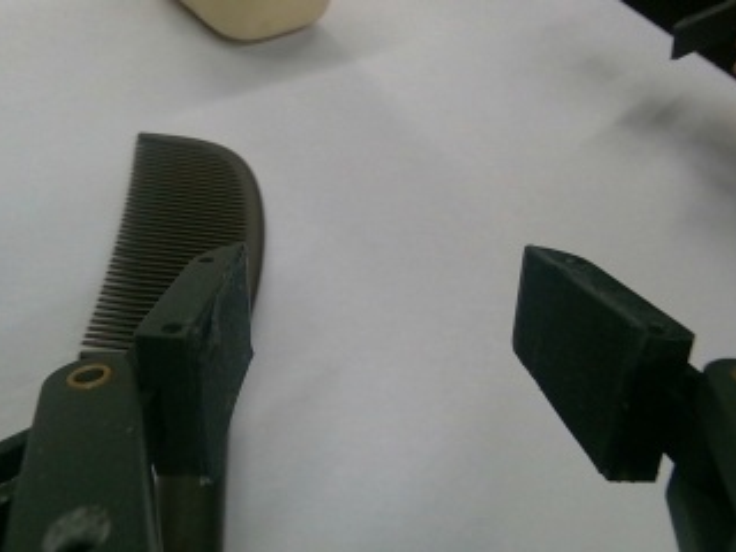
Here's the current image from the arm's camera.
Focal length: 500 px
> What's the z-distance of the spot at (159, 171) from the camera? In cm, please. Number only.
19.4
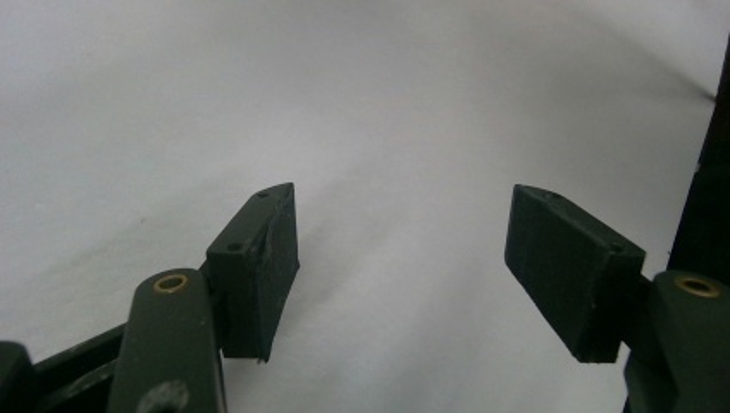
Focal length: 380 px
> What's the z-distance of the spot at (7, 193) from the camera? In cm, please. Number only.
11.0
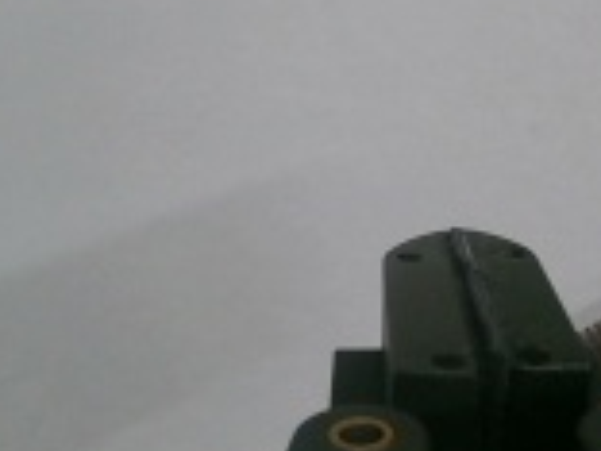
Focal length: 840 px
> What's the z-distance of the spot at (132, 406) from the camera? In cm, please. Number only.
14.0
